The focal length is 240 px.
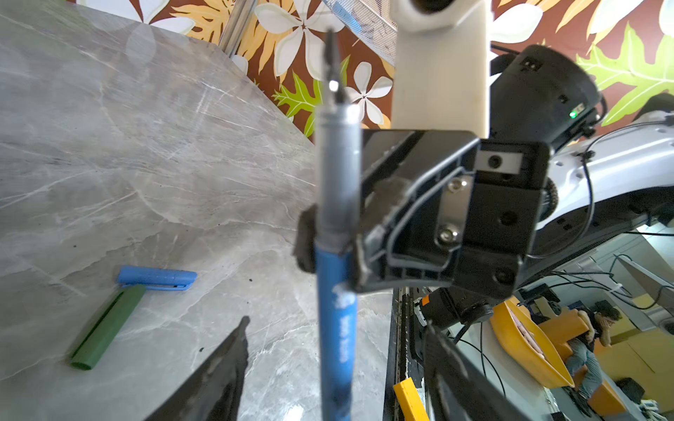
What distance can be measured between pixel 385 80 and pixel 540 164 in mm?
587

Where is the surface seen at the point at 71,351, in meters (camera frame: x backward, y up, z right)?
(-0.160, -0.091, -0.179)

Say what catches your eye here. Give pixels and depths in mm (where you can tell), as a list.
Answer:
- table (146, 146): 298 mm
- blue pen (337, 182)

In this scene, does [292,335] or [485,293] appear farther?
[292,335]

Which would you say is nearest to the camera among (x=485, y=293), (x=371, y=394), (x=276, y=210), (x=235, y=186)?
(x=485, y=293)

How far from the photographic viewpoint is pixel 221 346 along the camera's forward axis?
0.081 m

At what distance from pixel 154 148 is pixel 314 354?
31.2cm

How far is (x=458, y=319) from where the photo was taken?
1.321 ft

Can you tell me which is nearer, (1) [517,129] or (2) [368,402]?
(1) [517,129]

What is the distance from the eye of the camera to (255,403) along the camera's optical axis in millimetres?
210

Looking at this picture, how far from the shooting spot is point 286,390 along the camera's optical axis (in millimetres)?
234

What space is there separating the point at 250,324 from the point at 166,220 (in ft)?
0.457

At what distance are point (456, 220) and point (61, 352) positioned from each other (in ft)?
0.836

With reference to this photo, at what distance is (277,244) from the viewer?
345mm

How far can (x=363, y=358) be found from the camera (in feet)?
1.055

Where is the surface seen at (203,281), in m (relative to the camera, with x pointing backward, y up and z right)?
(-0.244, -0.072, -0.137)

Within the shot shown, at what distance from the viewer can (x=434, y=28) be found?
10.5 centimetres

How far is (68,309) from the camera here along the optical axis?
0.171m
